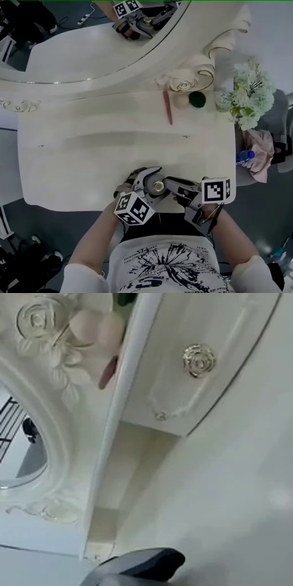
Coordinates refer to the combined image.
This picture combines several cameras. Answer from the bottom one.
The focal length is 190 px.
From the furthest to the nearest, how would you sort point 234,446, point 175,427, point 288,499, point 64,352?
point 64,352 > point 175,427 > point 234,446 > point 288,499

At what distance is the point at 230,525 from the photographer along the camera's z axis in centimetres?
12.4

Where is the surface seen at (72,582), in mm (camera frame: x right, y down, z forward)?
(-457, 865, 925)

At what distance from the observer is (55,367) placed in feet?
0.853

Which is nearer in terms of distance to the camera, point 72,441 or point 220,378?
point 220,378

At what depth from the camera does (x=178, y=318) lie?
12.2 centimetres

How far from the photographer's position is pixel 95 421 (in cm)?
33.4

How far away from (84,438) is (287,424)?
323 millimetres

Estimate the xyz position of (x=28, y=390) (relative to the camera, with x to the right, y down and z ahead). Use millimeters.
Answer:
(-170, -80, 263)

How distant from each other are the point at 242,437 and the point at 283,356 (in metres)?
0.062

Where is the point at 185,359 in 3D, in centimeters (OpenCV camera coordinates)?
(2.9, -5.9, 14.3)

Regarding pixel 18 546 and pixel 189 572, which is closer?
pixel 189 572

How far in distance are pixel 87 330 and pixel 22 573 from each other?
132.3 cm

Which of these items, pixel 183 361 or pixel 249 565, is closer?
pixel 249 565

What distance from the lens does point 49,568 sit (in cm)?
93.6

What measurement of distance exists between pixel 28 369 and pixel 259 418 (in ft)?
0.921

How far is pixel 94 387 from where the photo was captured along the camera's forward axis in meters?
0.291

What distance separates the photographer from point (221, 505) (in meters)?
0.140

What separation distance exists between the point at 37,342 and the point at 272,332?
25.2 cm

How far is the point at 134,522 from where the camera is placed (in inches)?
13.57

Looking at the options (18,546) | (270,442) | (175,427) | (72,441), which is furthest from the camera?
(18,546)

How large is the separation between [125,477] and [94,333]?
1.018 ft

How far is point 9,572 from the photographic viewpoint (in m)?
0.830
